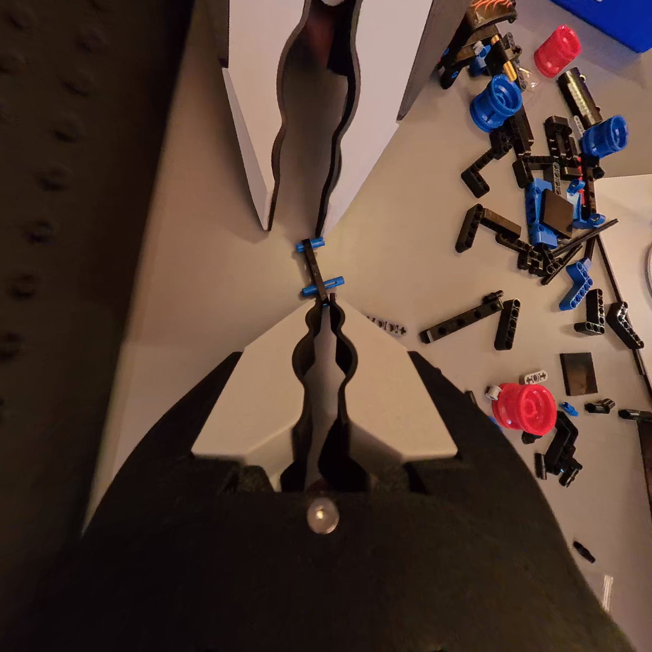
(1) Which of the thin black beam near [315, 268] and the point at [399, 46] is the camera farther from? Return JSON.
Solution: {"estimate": "thin black beam near [315, 268]"}
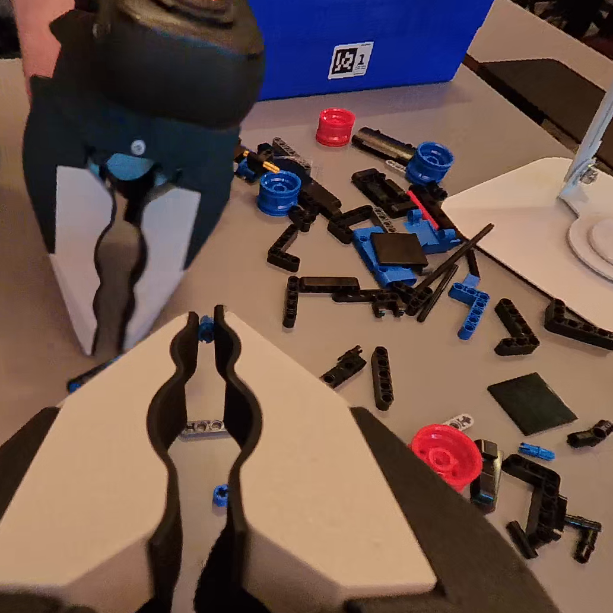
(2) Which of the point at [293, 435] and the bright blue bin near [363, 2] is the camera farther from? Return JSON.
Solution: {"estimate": "bright blue bin near [363, 2]"}
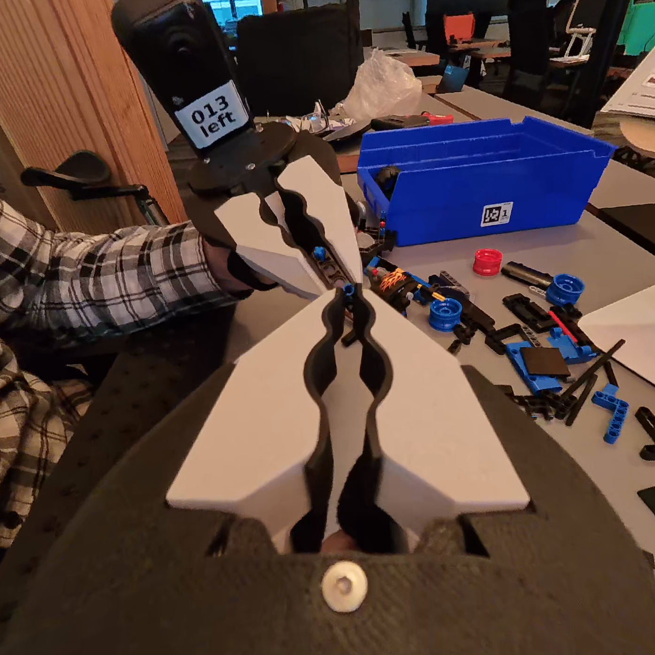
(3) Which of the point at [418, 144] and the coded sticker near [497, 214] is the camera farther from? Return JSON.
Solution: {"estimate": "point at [418, 144]"}
